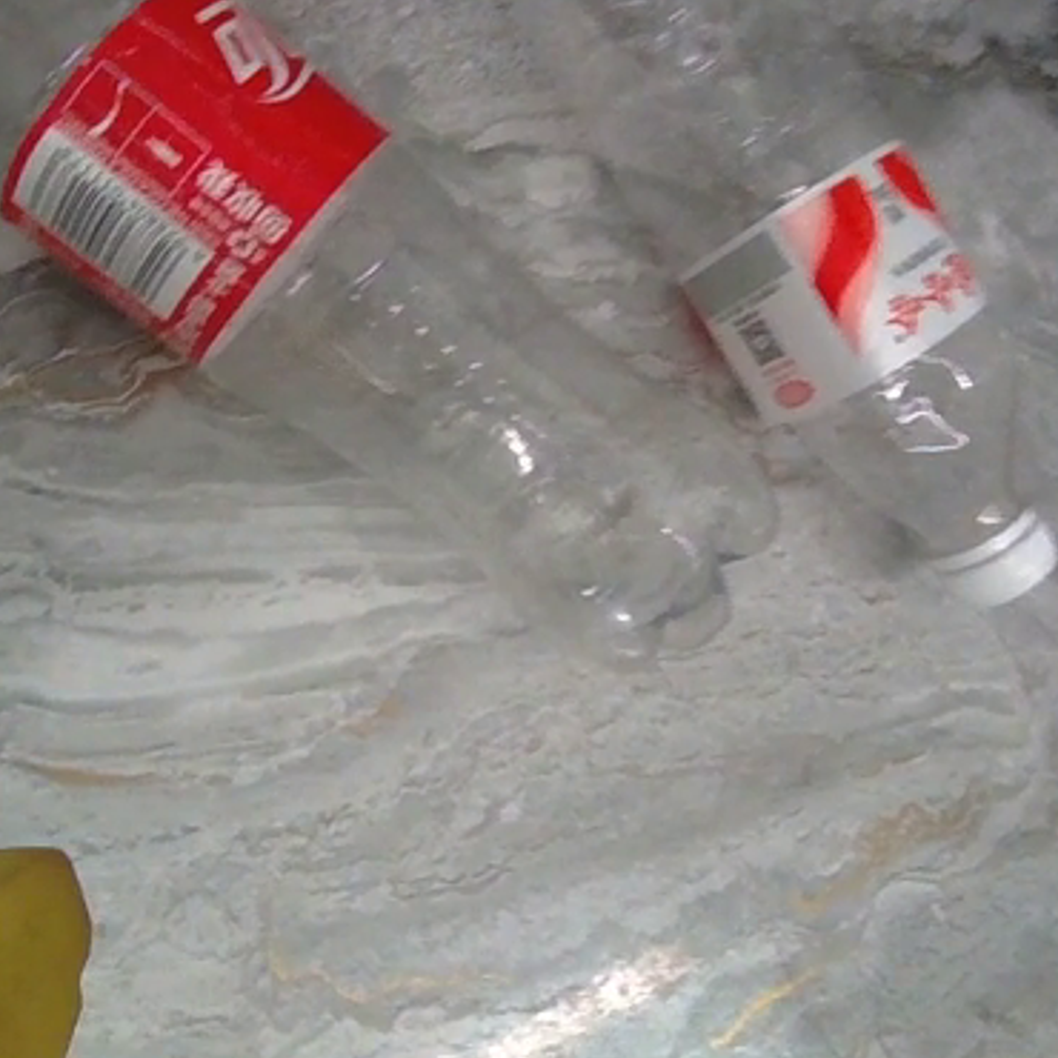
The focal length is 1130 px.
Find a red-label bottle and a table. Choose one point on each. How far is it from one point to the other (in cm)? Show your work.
Red-label bottle: pixel (201, 152), depth ≈ 19.4 cm
Table: pixel (115, 713), depth ≈ 22.5 cm
Gap across the image ≈ 10.8 cm
Depth gap = 22.5 - 19.4 = 3.1 cm
Total distance = sqrt(gap across the image^2 + depth gap^2) = sqrt(10.8^2 + 3.1^2) = 11.2 cm
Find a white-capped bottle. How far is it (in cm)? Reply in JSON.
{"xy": [842, 284], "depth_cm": 26.9}
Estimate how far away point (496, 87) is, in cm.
30.2
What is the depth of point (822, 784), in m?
0.306
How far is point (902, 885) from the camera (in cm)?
31.3
